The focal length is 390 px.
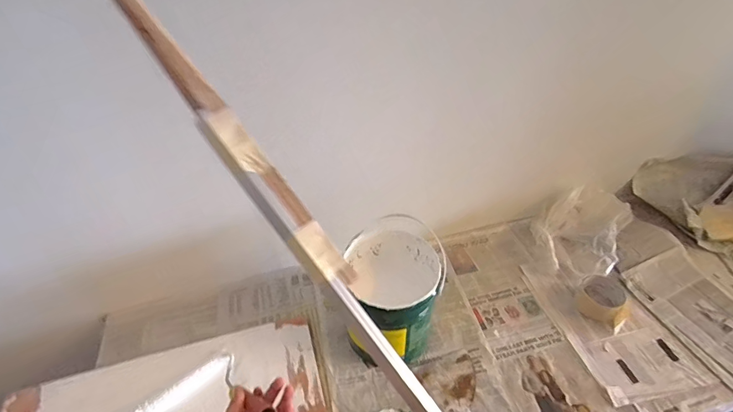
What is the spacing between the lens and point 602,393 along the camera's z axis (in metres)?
0.704

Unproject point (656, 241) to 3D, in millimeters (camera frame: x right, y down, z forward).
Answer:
(696, 86, 937)

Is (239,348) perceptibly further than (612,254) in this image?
No

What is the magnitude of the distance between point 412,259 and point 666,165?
816mm

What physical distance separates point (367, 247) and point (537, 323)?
39.2 centimetres

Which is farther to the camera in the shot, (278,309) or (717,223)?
(717,223)

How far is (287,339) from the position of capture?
77.2cm

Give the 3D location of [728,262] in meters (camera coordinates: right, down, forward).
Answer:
(0.858, 0.135, 0.927)

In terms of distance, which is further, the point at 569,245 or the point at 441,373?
the point at 569,245

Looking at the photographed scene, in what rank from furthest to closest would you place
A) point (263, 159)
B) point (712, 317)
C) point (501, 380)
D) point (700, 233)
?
1. point (700, 233)
2. point (712, 317)
3. point (501, 380)
4. point (263, 159)

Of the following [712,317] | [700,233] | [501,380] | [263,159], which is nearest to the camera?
[263,159]

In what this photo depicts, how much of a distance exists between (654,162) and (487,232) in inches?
19.87

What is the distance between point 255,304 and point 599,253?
777 millimetres

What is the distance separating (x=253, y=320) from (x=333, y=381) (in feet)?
0.749

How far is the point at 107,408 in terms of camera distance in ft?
2.255

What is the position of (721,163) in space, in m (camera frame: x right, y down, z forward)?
(0.955, -0.115, 1.051)

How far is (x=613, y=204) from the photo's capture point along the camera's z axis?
940mm

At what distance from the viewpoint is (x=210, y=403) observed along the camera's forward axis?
676mm

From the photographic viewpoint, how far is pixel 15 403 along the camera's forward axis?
0.694 m

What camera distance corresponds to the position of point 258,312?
2.772ft

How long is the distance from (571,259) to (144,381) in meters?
0.921

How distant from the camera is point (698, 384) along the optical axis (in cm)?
71.8

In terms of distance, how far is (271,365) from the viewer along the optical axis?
734mm
